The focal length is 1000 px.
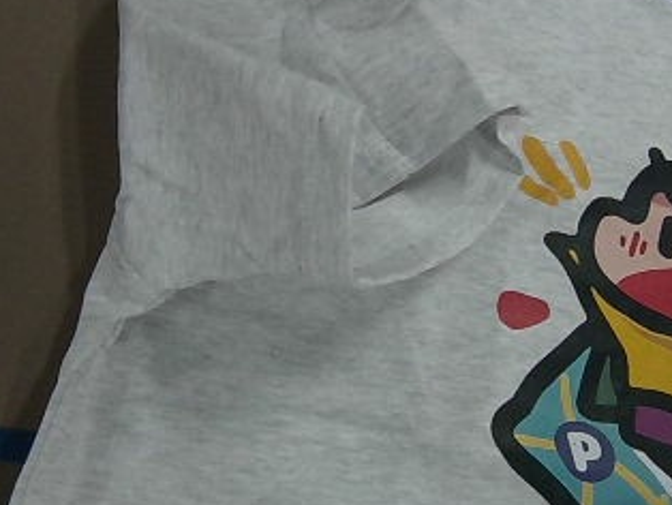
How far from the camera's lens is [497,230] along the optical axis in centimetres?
39.9

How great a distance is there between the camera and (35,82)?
361 mm

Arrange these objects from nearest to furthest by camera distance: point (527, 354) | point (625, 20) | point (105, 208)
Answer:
1. point (105, 208)
2. point (527, 354)
3. point (625, 20)

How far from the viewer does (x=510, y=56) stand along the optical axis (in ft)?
1.42

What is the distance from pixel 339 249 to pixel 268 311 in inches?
2.62

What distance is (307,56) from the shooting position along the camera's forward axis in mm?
383

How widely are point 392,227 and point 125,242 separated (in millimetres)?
92

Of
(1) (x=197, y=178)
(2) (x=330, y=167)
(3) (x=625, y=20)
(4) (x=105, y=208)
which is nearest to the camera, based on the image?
(2) (x=330, y=167)

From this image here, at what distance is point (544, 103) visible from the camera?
16.88 inches

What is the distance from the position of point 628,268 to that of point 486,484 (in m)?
0.12

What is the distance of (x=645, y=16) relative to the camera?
46.7cm

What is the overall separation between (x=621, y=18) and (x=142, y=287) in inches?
10.57

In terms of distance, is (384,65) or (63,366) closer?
(63,366)

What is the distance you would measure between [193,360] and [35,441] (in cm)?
5.5

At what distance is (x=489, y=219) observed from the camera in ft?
1.27

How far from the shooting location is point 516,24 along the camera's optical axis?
43.9 centimetres

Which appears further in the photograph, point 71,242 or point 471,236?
point 471,236

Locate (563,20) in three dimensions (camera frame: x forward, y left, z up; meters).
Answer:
(0.449, -0.105, 0.107)

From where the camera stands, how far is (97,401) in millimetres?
327

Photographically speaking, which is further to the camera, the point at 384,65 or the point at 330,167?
the point at 384,65

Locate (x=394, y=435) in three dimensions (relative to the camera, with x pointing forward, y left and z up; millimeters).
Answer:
(356, -21, -65)

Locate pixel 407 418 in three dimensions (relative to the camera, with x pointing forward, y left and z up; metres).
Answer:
(0.359, -0.026, -0.060)

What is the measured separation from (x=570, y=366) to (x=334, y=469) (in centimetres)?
10.7
